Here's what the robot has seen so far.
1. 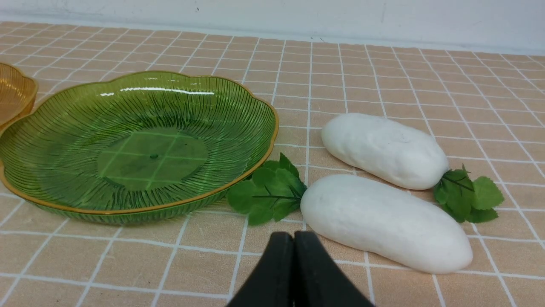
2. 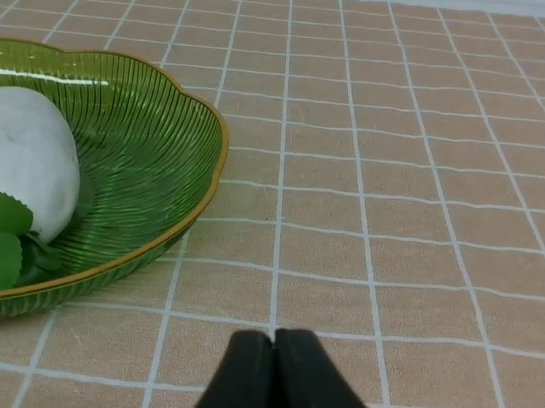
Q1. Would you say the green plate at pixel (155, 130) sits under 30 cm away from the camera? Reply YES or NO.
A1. NO

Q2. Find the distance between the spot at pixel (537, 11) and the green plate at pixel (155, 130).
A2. The direct distance between the spot at pixel (537, 11) and the green plate at pixel (155, 130) works out to 47 cm.

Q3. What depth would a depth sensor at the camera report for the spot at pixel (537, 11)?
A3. From where the picture was taken, the spot at pixel (537, 11) is about 73 cm away.

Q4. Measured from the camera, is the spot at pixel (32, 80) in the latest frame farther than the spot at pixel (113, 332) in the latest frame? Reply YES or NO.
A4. YES

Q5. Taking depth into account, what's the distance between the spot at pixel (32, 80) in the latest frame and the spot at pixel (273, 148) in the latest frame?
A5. Going straight from the spot at pixel (32, 80) in the latest frame to the spot at pixel (273, 148) in the latest frame covers 16 cm.

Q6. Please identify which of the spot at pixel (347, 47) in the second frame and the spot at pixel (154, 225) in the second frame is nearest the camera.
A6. Comparing the spot at pixel (347, 47) in the second frame and the spot at pixel (154, 225) in the second frame, the smaller distance from the camera belongs to the spot at pixel (154, 225) in the second frame.

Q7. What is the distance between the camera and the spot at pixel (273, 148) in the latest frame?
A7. The camera's distance to the spot at pixel (273, 148) in the latest frame comes out to 47 cm.

